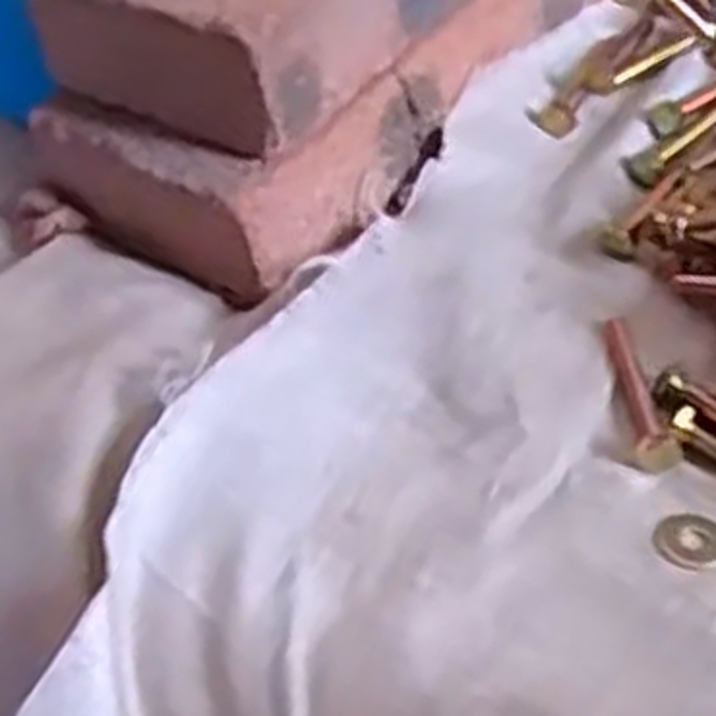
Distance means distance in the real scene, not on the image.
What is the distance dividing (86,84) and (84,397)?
13.1cm

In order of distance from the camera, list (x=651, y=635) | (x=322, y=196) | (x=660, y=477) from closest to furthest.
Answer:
(x=651, y=635)
(x=660, y=477)
(x=322, y=196)

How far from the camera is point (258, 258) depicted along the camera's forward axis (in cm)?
47.2

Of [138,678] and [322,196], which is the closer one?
[138,678]

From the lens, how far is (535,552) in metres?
0.407

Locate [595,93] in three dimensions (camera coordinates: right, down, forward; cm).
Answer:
(9.6, -10.8, 54.8)

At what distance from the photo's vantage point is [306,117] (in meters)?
0.466

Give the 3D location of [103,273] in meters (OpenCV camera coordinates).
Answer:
(-0.090, -0.030, 0.491)

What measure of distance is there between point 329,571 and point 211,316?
110 millimetres

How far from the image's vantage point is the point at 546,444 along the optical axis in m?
0.428

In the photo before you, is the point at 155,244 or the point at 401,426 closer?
the point at 401,426

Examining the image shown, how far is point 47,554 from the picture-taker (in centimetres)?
41.8

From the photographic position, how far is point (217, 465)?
0.427 meters

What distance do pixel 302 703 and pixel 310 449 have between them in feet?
0.262

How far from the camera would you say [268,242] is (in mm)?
473

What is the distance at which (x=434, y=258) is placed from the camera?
48.5 centimetres

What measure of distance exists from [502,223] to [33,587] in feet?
0.697

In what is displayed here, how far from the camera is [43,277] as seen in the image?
49.0cm

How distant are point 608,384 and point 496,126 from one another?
0.434 ft

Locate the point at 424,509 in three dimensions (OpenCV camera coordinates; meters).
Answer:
(0.021, 0.047, 0.422)

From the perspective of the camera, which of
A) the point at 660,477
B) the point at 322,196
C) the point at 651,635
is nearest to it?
the point at 651,635

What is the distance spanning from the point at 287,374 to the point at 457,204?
11.0 centimetres

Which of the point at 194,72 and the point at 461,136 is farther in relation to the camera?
the point at 461,136
